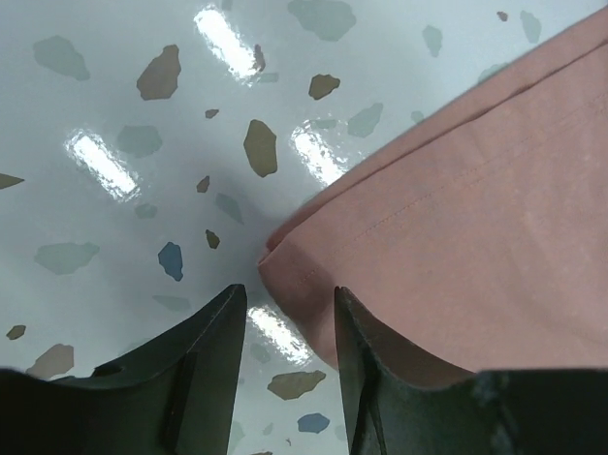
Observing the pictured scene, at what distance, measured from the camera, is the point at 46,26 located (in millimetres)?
122

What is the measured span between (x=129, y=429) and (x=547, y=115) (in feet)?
0.616

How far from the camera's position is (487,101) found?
15.6 cm

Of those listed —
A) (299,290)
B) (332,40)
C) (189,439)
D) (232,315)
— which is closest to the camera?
(189,439)

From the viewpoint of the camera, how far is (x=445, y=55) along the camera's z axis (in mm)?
149

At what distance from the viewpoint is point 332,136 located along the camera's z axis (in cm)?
14.8

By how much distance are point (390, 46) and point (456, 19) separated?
0.029m

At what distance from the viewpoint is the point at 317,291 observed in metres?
0.161

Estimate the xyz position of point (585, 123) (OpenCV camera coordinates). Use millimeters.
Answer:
(128, -47, 168)

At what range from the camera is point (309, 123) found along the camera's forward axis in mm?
145

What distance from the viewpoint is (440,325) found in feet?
0.593

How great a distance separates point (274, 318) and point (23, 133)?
0.114 meters

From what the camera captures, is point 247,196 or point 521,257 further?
point 521,257

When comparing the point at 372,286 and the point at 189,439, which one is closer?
the point at 189,439

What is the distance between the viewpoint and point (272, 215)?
15.1cm

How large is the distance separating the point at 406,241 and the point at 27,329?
155mm

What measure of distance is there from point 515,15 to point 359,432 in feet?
0.541

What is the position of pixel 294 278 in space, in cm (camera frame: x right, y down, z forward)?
(-0.4, 2.1, 15.8)

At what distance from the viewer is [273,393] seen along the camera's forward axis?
172 millimetres

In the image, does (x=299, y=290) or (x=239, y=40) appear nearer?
(x=239, y=40)

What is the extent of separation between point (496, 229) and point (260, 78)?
12.4cm

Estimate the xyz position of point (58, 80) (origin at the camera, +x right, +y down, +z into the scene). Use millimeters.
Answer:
(-81, -49, 126)

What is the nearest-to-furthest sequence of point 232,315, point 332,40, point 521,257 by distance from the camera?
point 232,315
point 332,40
point 521,257
